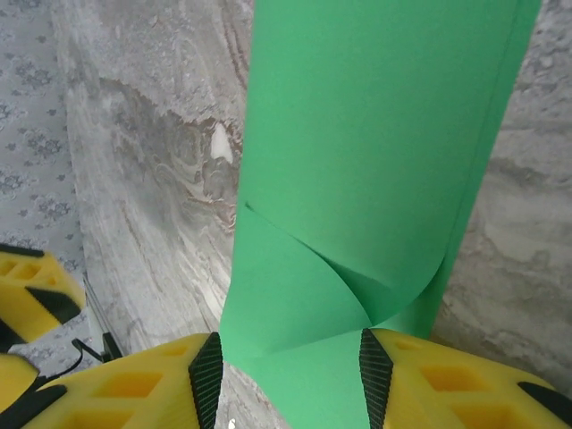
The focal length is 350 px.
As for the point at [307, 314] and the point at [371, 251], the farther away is the point at [307, 314].
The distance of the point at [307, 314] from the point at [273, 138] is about 2.6 in.
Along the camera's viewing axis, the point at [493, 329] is 3.1 in out.
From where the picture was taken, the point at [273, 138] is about 5.1 in away.
